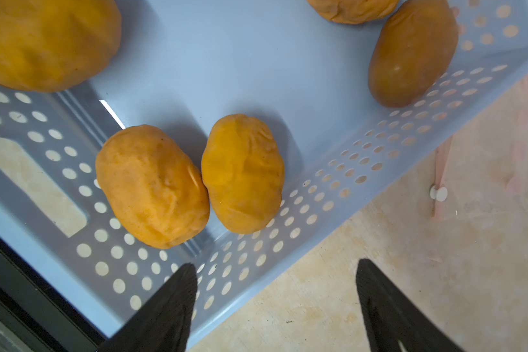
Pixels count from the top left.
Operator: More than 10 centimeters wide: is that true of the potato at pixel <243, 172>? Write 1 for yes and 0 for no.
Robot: 0
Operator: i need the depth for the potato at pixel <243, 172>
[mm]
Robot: Close to 153 millimeters.
